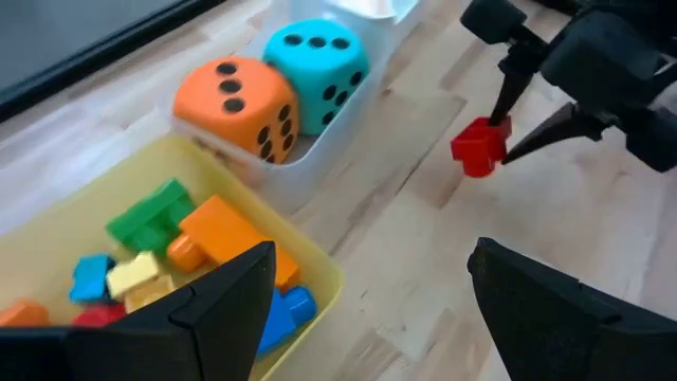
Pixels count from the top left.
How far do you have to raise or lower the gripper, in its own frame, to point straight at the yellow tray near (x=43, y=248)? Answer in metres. 0.068 m down.
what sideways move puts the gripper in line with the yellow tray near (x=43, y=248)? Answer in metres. 0.231 m to the left.
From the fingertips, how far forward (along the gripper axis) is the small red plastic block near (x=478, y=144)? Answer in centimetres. 19.0 cm.
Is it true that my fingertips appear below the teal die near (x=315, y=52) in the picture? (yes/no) Yes.
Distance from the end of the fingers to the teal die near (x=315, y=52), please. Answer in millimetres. 243 mm.
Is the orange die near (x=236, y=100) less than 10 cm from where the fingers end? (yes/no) No.
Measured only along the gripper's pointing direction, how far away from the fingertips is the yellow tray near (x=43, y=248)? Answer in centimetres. 12.4 cm.
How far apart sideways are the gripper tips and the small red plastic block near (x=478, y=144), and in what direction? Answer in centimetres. 10.5 cm to the right.
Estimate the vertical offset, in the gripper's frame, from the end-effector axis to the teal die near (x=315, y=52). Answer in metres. 0.070 m up.
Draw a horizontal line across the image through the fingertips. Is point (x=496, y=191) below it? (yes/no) No.
